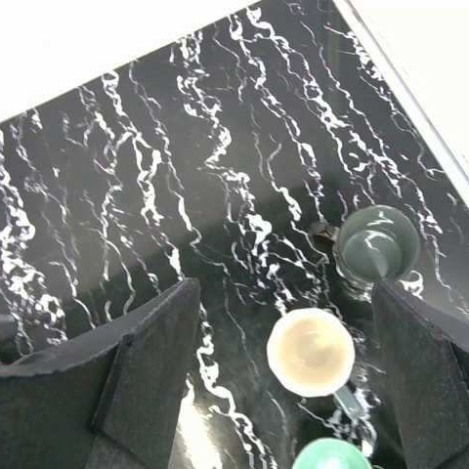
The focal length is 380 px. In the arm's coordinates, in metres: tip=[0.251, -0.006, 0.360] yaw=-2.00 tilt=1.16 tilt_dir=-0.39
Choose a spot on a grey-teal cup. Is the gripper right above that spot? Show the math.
Grey-teal cup: at (377, 239)
Going straight down, the gripper lands at: (316, 326)
Error right in the image ≈ 0.079 m
Error up in the image ≈ 0.116 m
Image right, in the arm's axes = (cos(yaw), sin(yaw)) = (cos(-2.00), sin(-2.00)) = (-0.416, -0.909)
Image up, in the arm's axes = (-sin(yaw), cos(yaw)) = (0.909, -0.416)
Move = error right · image right + error up · image up = 0.079 · (-0.416, -0.909) + 0.116 · (0.909, -0.416) = (0.073, -0.120) m
Goal = tip + move = (0.251, -0.006) + (0.073, -0.120) = (0.324, -0.126) m
Length of the move = √(0.073² + (-0.120)²) = 0.140 m
Lined up (within 0.02 m)? 0.140 ≥ 0.02, so no
